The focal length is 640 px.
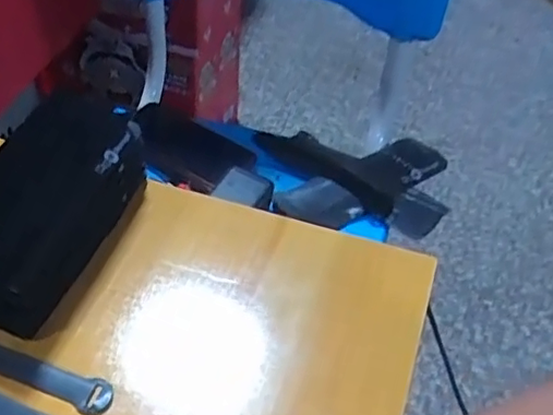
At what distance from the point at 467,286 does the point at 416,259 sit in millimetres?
843

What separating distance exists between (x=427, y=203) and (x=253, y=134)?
9.49 inches

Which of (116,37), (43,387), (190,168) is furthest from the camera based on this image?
(116,37)

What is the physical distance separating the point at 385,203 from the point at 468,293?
26.61 inches

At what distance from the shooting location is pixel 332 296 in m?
0.553

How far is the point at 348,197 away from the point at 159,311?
0.324 metres

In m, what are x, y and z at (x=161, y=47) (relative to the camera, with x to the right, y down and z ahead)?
(-0.162, -0.225, 0.893)

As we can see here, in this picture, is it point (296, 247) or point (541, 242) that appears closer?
point (296, 247)

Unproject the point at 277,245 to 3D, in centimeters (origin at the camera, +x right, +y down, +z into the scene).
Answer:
(0.0, 3.4, 58.5)

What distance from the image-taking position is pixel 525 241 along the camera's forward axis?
1.585 m

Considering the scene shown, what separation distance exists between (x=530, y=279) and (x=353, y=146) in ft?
1.986

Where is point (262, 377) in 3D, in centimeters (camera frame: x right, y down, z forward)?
(-1.1, 12.8, 48.8)

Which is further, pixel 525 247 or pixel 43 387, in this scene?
pixel 525 247

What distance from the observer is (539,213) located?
1.764 meters

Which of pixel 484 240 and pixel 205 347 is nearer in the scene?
pixel 205 347

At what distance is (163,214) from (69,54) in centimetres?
107.4

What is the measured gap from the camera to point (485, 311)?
1.332 meters

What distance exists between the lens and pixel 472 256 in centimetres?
147.4

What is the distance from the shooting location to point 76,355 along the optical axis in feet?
1.577

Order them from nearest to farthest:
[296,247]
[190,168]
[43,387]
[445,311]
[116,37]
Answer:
1. [43,387]
2. [296,247]
3. [190,168]
4. [445,311]
5. [116,37]

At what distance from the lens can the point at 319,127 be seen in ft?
6.307

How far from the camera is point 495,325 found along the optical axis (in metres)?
1.291

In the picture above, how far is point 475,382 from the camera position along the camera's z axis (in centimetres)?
116.3
